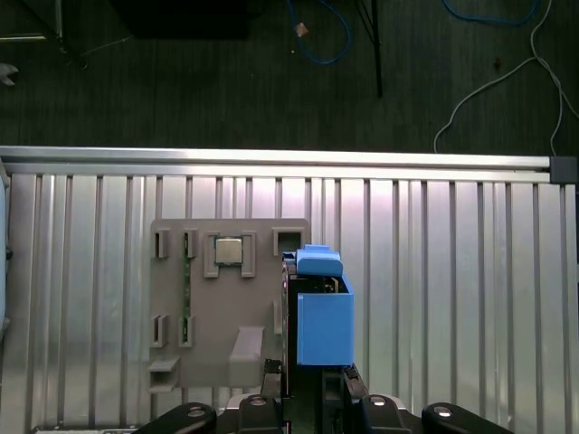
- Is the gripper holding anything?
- Nothing clearly visible
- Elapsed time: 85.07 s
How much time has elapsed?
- The elapsed time is 85.07 s.
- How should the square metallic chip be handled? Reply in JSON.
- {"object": "square metallic chip", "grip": "by opposite edges", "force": "gentle", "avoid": "touching the underside"}
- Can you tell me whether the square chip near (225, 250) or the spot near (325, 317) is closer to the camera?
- the spot near (325, 317)
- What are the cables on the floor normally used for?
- Carrying power or data
